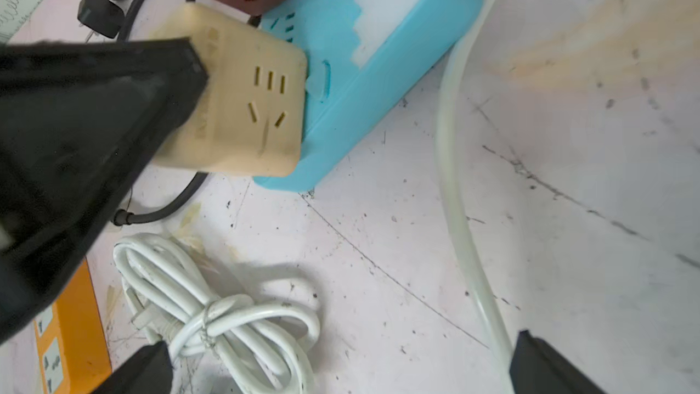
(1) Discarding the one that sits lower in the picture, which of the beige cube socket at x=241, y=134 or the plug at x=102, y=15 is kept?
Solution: the plug
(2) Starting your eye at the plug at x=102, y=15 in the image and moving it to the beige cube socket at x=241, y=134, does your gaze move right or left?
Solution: right
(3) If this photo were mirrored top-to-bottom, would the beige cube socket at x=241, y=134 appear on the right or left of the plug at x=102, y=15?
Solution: right
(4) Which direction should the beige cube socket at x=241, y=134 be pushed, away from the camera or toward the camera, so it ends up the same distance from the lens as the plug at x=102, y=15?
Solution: away from the camera
